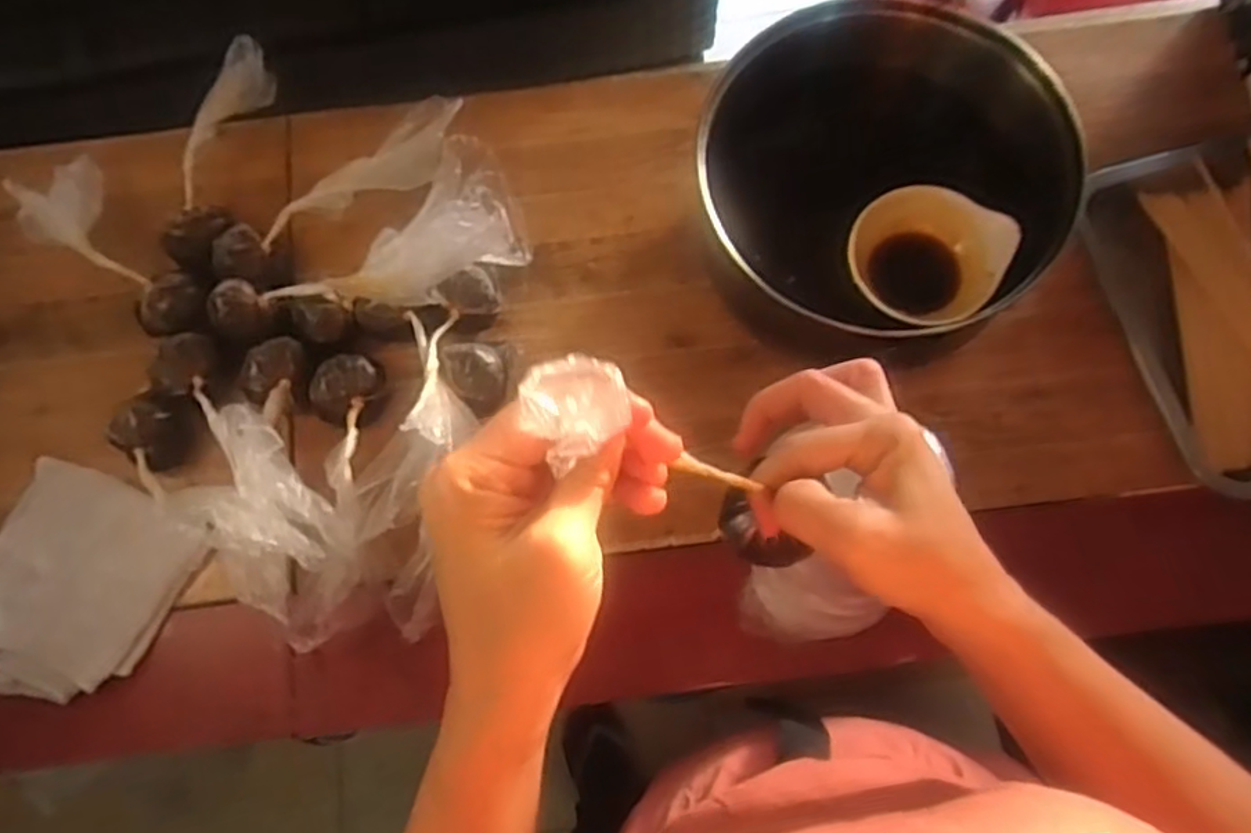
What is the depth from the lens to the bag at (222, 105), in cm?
67.3
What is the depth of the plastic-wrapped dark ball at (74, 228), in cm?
64.6
